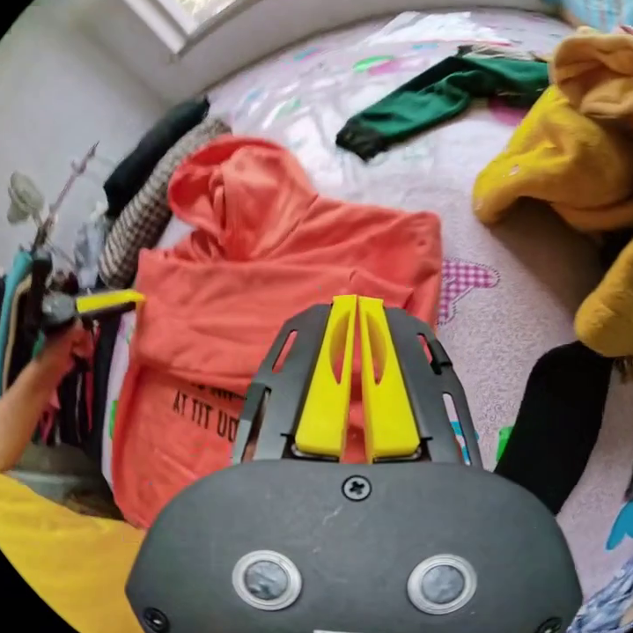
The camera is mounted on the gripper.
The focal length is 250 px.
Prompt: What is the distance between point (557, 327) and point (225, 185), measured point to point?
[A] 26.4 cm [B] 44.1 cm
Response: [B]

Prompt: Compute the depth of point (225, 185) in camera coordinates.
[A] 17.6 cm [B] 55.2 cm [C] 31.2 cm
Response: [C]

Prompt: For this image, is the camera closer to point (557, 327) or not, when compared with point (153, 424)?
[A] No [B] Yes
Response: [B]

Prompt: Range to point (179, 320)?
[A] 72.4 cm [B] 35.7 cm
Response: [B]

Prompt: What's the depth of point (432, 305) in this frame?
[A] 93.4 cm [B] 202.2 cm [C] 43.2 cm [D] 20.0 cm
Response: [D]

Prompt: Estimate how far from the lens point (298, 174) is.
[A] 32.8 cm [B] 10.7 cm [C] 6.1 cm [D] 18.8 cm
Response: [A]

